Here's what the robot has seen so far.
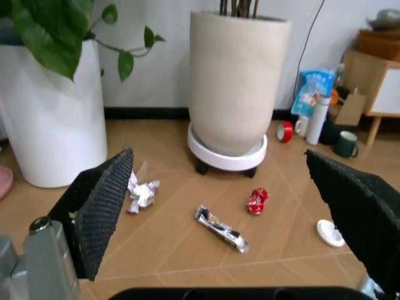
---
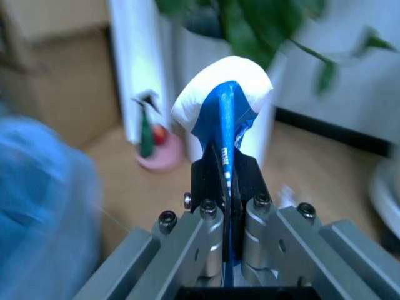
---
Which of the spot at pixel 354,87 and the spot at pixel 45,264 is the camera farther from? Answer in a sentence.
Ranking the spot at pixel 354,87 and the spot at pixel 45,264 by depth, the farther comes out as the spot at pixel 354,87.
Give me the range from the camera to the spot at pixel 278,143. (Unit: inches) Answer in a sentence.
The spot at pixel 278,143 has a depth from the camera of 39.3 inches.
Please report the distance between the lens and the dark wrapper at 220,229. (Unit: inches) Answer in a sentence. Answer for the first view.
From the lens, the dark wrapper at 220,229 is about 27.2 inches away.
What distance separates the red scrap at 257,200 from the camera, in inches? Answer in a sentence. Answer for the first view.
The image puts the red scrap at 257,200 at a depth of 31.0 inches.
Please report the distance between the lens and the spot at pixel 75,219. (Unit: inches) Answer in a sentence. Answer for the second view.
The spot at pixel 75,219 is at a depth of 13.5 inches.
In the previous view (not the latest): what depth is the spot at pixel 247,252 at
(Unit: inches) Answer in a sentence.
The camera sees the spot at pixel 247,252 at a depth of 26.7 inches.
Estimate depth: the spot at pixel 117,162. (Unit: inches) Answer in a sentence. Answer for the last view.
Relative to the camera, the spot at pixel 117,162 sits at a depth of 35.6 inches.
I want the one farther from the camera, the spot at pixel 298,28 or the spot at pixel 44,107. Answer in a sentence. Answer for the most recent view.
Out of the spot at pixel 298,28 and the spot at pixel 44,107, the one further from the camera is the spot at pixel 44,107.
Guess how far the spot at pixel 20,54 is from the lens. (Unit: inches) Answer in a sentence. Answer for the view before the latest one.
The depth of the spot at pixel 20,54 is 23.8 inches.
